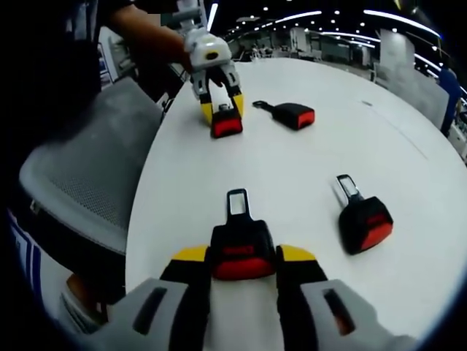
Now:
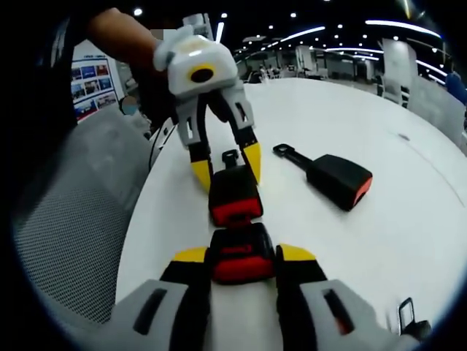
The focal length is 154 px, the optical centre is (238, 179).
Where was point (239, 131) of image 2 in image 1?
[231, 88]
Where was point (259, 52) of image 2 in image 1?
[252, 32]
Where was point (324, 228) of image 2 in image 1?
[280, 137]
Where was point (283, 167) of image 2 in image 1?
[258, 113]
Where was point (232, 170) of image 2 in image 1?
[225, 111]
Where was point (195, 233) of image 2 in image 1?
[201, 144]
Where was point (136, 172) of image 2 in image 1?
[150, 125]
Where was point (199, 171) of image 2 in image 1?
[205, 110]
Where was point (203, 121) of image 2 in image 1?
[208, 84]
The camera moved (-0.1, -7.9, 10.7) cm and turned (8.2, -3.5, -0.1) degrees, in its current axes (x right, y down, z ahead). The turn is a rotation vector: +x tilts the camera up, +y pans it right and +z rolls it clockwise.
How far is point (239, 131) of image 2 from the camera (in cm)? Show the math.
Same point in image 1: (231, 88)
Lens distortion: too large to triangulate
Estimated depth: about 17.9 cm
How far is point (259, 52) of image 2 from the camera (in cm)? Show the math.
Same point in image 1: (252, 32)
Lens distortion: too large to triangulate
Estimated depth: about 455.7 cm
